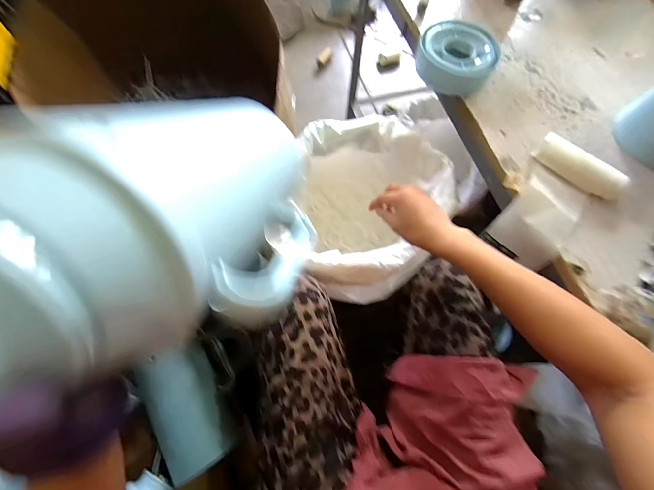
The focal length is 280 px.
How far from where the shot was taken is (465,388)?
0.41 m

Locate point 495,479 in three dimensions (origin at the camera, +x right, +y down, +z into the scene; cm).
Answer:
(22.6, 31.5, 38.2)

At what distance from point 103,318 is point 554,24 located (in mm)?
1013

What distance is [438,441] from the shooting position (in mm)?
419

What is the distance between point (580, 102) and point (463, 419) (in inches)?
24.74

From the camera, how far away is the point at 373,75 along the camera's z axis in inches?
57.29

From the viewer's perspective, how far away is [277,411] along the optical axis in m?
0.40

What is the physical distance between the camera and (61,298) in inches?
4.64

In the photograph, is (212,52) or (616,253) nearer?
(616,253)

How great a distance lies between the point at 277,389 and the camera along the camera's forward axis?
1.348 feet

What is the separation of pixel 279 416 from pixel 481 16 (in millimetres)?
911

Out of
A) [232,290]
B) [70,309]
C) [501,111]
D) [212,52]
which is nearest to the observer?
[70,309]

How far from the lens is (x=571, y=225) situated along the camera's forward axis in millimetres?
448

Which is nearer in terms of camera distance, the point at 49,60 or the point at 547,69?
the point at 547,69

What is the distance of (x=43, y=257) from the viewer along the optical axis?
0.12 m

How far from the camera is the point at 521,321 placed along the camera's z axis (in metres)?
0.33

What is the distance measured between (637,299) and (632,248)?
103 millimetres

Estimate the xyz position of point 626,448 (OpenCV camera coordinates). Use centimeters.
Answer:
(25.3, 17.2, 24.0)

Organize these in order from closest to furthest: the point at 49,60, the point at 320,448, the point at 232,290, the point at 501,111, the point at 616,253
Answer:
the point at 232,290 → the point at 320,448 → the point at 616,253 → the point at 501,111 → the point at 49,60

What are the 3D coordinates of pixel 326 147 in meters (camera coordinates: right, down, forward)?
(-0.001, -0.200, 0.583)

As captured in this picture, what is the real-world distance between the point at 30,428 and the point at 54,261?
0.07 meters

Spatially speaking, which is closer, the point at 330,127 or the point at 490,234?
the point at 490,234

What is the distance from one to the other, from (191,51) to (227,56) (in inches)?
4.74
